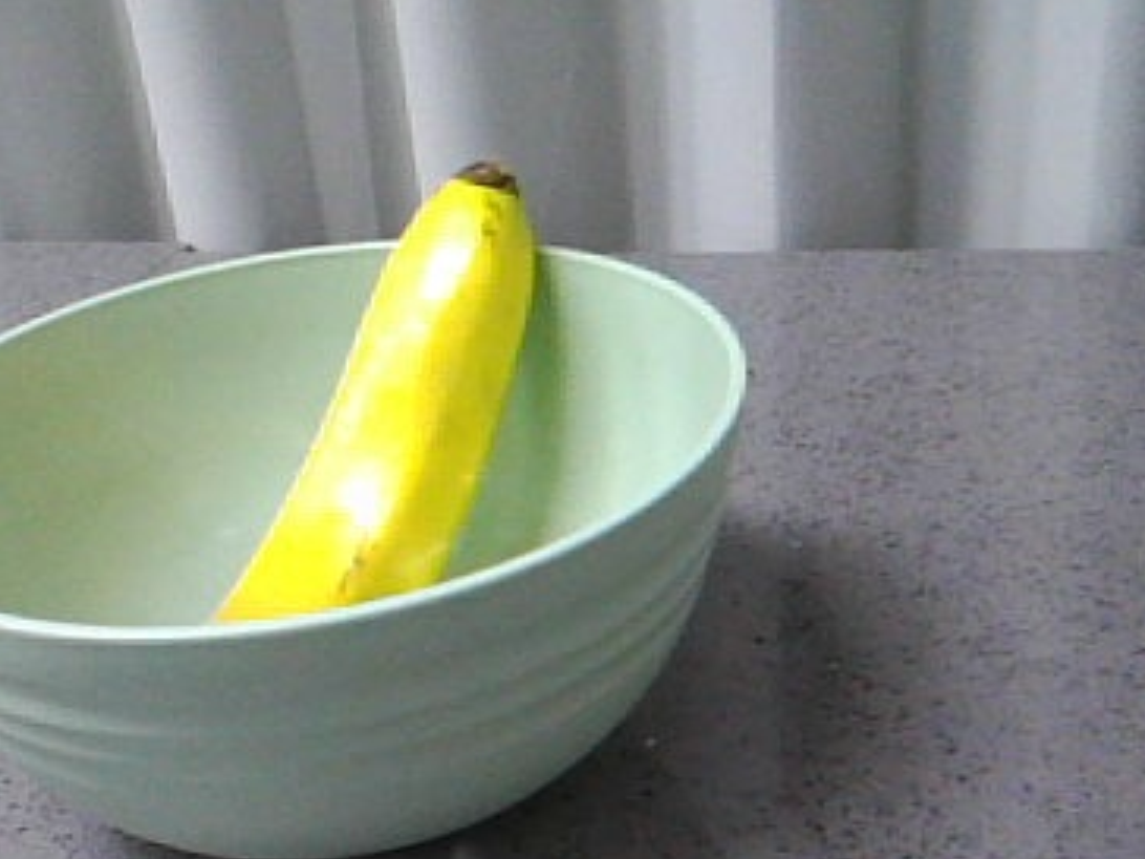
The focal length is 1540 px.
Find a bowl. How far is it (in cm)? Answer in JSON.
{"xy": [64, 498], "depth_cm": 40.5}
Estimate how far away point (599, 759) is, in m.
0.374
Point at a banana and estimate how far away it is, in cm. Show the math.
Position in the image: (385, 489)
Edges: (340, 383), (488, 455)
Size in pixels = sqrt((488 - 340)^2 + (455 - 383)^2) = 165 px
Actual size ≈ 4.2 cm
Distance = focal length * actual size / size in pixels = 1540 * 4.2 / 165 = 39.2 cm
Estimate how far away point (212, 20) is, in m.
0.710
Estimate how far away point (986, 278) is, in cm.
61.7
